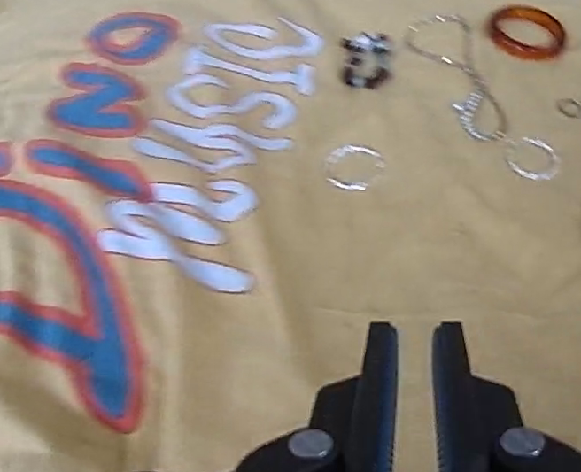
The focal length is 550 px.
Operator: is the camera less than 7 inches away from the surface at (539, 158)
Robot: No
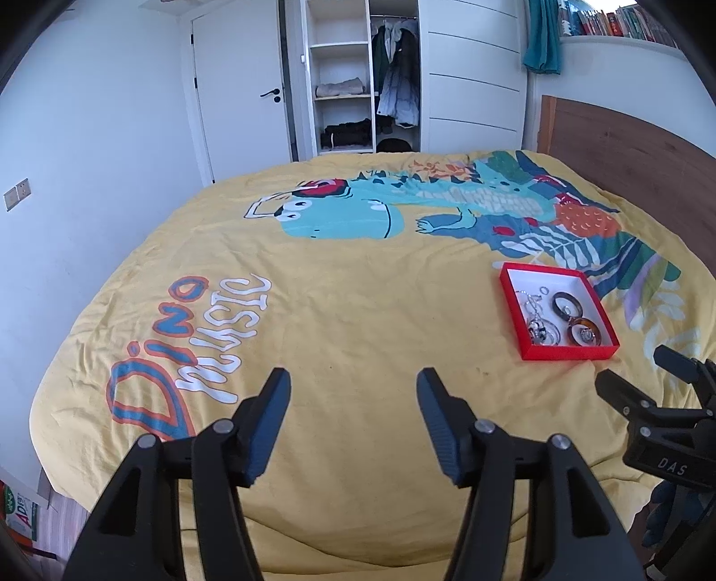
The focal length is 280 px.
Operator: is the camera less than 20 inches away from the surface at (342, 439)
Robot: Yes
